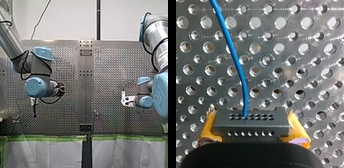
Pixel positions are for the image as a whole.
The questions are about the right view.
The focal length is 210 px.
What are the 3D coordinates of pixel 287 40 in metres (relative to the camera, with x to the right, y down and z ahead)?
(0.022, -0.035, 0.174)

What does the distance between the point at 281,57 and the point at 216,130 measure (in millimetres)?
91

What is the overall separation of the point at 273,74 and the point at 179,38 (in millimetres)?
86

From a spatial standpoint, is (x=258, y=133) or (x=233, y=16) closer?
(x=258, y=133)

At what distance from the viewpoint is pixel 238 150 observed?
0.261 ft

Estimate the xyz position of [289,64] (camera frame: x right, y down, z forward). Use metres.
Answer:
(0.024, -0.017, 0.180)

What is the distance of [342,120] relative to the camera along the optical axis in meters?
0.196

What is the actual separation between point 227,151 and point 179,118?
14.3 cm

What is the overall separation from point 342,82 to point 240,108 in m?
0.092

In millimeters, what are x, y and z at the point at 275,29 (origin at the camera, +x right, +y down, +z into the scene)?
(12, -43, 171)

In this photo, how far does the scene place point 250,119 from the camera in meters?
0.121

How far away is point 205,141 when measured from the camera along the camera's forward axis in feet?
0.371

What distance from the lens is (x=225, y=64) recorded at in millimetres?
183

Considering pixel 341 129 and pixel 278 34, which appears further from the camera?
pixel 341 129

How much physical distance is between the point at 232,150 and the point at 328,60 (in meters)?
0.127

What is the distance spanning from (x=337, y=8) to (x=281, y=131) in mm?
107

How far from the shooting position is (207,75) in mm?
187

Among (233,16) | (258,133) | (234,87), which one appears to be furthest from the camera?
(234,87)

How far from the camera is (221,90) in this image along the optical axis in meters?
0.192

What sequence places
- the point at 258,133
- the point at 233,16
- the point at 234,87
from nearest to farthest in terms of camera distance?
the point at 258,133, the point at 233,16, the point at 234,87

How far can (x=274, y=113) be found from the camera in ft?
0.413

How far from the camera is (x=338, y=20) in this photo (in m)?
0.167
